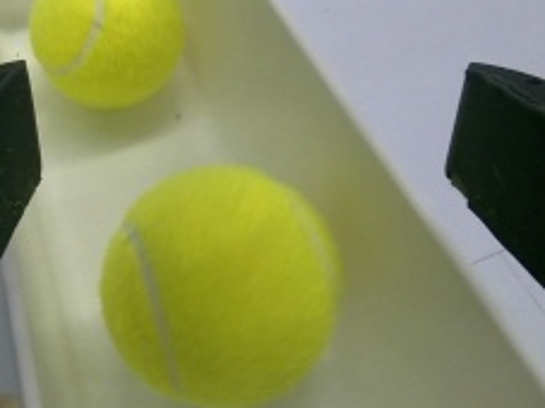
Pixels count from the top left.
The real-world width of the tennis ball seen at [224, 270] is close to 7 centimetres.
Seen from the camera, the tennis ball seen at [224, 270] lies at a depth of 14 centimetres.
